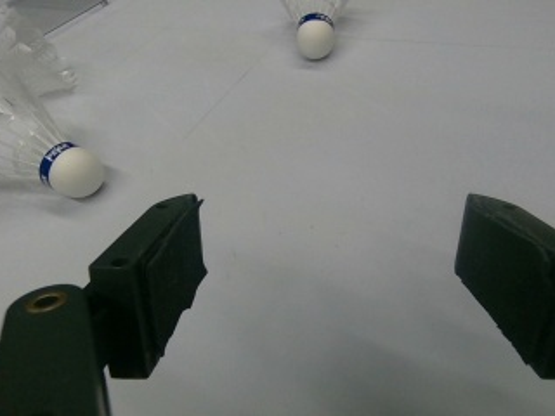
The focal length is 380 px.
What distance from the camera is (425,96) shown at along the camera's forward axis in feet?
0.701

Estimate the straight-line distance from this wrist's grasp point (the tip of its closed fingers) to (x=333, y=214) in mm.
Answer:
56

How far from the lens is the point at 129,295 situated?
0.218ft

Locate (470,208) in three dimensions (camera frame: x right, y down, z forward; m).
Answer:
(0.047, 0.000, 0.089)

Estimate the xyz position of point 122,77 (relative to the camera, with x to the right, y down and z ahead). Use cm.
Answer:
(-11.8, -10.0, 29.4)

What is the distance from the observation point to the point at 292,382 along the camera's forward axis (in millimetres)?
123

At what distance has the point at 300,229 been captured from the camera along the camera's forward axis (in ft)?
0.539

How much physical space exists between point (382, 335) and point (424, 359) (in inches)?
0.59

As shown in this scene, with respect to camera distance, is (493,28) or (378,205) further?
(493,28)

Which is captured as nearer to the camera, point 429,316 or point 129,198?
point 429,316

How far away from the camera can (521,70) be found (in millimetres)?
217

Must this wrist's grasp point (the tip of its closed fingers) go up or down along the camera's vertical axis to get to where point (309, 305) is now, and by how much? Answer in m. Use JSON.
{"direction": "down", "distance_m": 0.030}

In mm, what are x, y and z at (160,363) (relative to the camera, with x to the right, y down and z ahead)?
(-41, 55, 136)

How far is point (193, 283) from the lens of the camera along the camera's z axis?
93mm

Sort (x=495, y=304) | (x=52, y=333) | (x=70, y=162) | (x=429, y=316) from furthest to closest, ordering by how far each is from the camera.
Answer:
(x=70, y=162) > (x=429, y=316) > (x=495, y=304) > (x=52, y=333)

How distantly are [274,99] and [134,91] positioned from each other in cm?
10.9

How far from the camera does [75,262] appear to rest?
17.5 cm

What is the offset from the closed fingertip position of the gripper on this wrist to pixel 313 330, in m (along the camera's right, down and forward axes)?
(-0.003, 0.037, 0.022)

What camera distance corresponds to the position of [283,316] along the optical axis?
13.9cm

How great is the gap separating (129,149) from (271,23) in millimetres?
171

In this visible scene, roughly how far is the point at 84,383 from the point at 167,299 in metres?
0.029

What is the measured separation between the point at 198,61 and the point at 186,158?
0.380 ft

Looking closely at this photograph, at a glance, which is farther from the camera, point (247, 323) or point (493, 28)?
point (493, 28)

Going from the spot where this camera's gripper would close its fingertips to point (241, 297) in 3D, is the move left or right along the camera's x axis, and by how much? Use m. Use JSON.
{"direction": "left", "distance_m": 0.029}

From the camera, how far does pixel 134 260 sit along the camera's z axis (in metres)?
0.067

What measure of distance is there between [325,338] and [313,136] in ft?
0.373

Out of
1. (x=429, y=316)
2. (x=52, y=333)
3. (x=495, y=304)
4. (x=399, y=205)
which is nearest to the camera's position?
(x=52, y=333)
